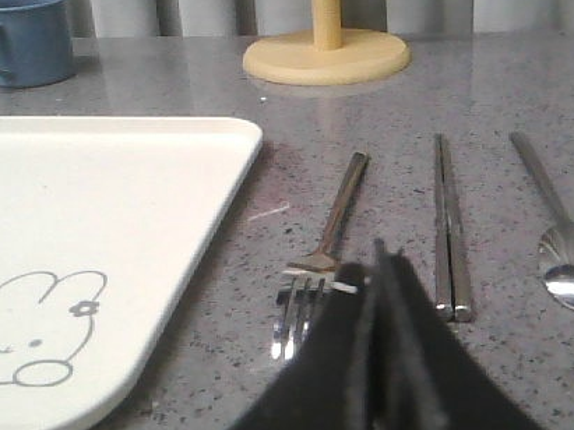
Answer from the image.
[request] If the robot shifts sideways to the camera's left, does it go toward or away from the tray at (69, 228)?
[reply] toward
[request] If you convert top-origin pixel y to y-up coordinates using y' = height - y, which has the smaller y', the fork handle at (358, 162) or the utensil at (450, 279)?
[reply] the utensil
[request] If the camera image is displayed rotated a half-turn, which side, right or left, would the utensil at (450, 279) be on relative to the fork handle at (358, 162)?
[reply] left
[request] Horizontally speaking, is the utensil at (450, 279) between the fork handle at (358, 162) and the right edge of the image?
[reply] yes
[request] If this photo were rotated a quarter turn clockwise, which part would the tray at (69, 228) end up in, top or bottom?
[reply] top
